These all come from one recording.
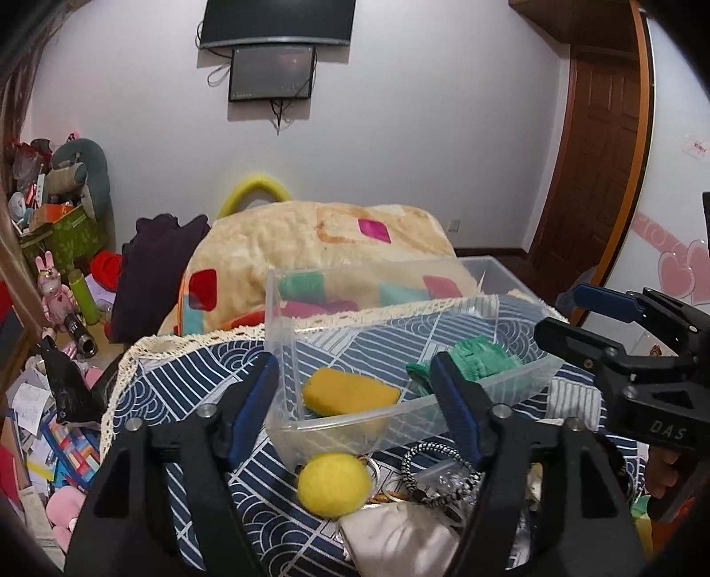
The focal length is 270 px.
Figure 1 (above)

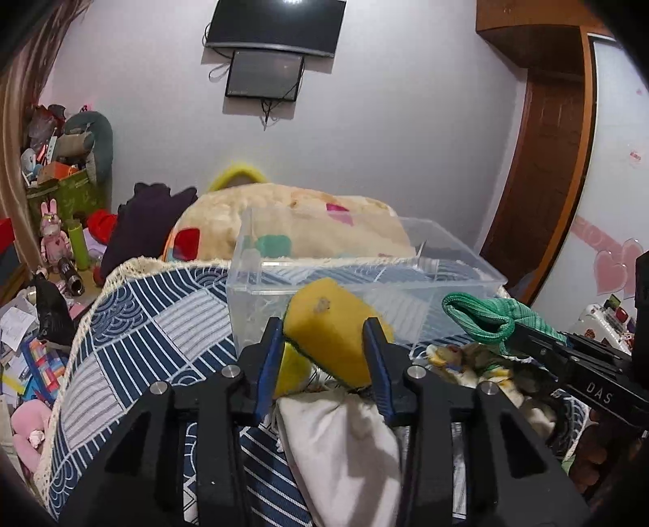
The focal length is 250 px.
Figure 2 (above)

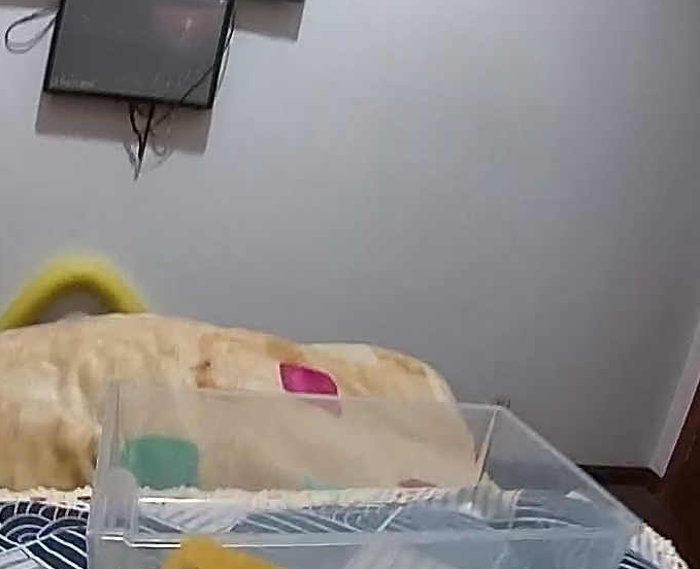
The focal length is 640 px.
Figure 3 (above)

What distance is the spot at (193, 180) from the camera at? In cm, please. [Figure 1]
116.8
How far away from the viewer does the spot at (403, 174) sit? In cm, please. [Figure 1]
149.1
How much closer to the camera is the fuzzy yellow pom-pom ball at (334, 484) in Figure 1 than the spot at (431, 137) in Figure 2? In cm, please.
137.1
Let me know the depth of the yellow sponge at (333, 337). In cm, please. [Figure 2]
11.1
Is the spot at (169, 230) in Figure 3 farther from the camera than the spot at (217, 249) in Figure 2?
yes
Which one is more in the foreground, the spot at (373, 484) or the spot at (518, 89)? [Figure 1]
spot at (373, 484)
